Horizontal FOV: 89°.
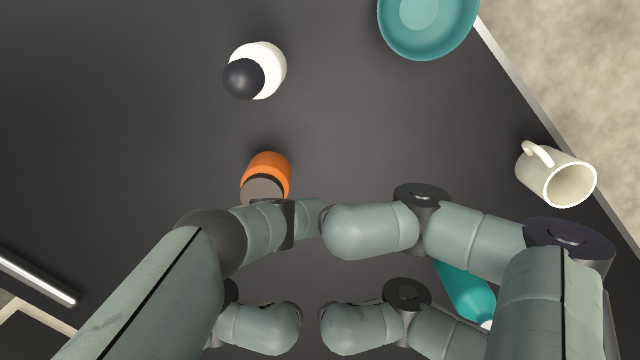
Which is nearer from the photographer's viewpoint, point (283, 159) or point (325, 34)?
point (325, 34)

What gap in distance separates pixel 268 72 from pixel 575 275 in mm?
378

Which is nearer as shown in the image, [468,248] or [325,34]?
[468,248]

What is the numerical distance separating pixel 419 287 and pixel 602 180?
189.7 cm

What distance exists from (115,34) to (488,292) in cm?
68.3

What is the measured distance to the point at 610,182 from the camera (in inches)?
59.89

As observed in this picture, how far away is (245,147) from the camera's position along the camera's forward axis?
0.543 metres

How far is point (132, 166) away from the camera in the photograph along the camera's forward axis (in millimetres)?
555

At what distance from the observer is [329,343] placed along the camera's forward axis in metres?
0.100

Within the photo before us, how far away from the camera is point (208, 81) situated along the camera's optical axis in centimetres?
49.9

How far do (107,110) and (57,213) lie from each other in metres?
0.232

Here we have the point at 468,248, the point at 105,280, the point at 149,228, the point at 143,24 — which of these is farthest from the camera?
the point at 105,280

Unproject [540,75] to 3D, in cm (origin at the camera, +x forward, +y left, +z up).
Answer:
(132.1, -88.9, 42.1)

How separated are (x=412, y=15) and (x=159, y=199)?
0.507 metres

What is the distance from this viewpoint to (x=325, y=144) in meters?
0.542

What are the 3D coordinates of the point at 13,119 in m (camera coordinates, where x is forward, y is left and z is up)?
(0.520, 0.486, 0.096)

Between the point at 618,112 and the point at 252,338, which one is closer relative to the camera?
the point at 252,338

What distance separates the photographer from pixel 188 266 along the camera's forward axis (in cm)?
6.3

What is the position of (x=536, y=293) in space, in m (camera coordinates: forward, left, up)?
(0.058, -0.038, -0.020)

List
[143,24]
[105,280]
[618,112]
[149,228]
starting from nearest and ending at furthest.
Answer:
[143,24]
[149,228]
[105,280]
[618,112]

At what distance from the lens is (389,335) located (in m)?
0.102

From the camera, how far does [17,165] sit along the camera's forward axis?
0.552m

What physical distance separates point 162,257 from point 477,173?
588mm
